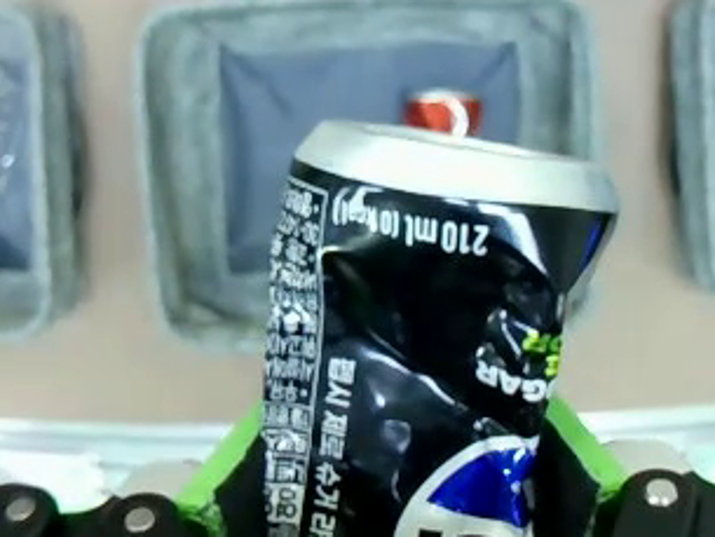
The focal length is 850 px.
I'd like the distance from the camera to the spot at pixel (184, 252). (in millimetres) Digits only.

592

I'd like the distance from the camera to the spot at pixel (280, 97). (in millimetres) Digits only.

582

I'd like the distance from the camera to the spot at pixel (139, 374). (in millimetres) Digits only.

640

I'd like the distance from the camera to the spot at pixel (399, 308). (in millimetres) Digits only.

108

